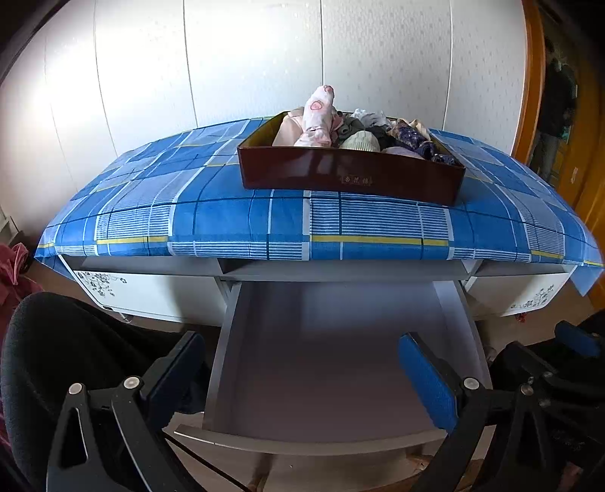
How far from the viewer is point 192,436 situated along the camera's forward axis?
21.1 centimetres

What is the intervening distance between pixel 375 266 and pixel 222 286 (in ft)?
0.93

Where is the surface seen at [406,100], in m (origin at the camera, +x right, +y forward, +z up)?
(0.321, 0.523, 0.490)

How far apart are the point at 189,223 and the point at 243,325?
238 mm

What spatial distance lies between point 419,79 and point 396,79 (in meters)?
0.08

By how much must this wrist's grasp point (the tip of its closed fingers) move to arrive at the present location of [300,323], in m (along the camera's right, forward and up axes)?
(-0.001, 0.309, -0.081)

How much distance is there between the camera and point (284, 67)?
480 mm

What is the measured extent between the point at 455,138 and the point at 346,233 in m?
0.62

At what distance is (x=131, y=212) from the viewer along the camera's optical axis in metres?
0.27

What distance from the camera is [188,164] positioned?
0.36m

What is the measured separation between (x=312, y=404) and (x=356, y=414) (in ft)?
0.25

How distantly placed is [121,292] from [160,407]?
0.55 m

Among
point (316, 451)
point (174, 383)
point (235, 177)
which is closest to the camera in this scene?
point (174, 383)

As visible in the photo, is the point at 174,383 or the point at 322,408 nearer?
the point at 174,383

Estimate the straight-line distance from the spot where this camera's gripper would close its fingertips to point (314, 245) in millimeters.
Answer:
134

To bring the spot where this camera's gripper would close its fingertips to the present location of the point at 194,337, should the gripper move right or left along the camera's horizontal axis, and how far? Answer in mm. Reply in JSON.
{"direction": "left", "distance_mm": 48}

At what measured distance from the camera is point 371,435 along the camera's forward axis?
0.28m

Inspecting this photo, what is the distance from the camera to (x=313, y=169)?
242 millimetres

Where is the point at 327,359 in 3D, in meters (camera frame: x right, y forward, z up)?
(0.047, 0.386, -0.170)

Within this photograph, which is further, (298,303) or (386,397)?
(298,303)

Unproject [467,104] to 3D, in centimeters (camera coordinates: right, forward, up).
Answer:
(55.3, 48.0, 52.4)

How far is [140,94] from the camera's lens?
0.48 meters

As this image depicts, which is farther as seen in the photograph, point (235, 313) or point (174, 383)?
point (235, 313)

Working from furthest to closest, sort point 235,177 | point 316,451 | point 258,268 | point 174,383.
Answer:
point 258,268 > point 235,177 > point 316,451 > point 174,383

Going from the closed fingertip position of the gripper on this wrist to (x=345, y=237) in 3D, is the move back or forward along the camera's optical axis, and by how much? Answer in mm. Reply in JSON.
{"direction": "forward", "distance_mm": 118}

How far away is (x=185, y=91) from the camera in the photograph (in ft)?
1.67

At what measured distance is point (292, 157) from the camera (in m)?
0.24
